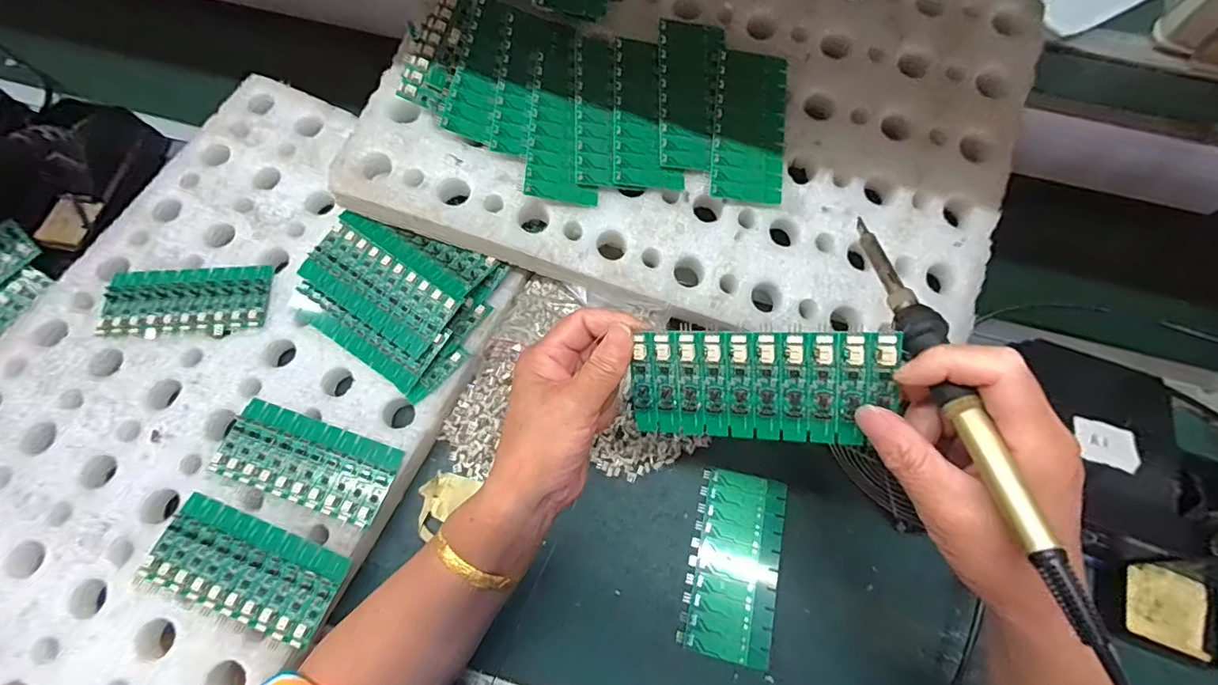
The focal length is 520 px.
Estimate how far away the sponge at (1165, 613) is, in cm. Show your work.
Endpoints: (1124, 610), (1217, 648)
Actual size ≈ 7.8 cm
Size in pixels = √((1217 − 1124)² + (648 − 610)²) = 100 px
Distance = focal length × actual size / size in pixels = 520 × 7.8 / 100 = 40.6 cm
